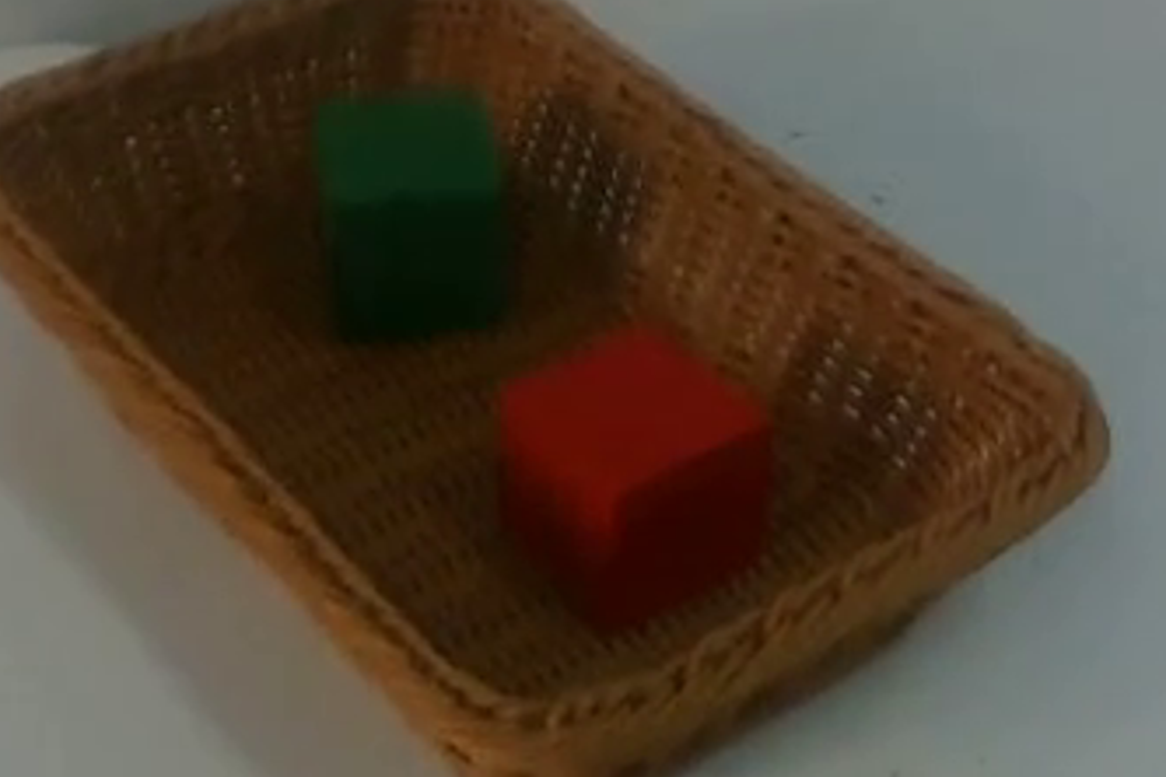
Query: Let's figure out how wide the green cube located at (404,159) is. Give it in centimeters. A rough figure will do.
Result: Approximately 5 cm.
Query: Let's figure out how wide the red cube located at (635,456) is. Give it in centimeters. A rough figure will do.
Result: Approximately 7 cm.
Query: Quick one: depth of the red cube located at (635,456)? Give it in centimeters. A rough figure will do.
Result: Looks like 51 cm.
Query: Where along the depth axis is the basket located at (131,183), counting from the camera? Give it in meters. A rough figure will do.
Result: Somewhere near 0.63 m.
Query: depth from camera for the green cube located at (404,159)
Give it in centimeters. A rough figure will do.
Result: Maybe 59 cm.
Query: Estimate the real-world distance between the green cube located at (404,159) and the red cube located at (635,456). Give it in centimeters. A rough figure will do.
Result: I'd say 13 cm.
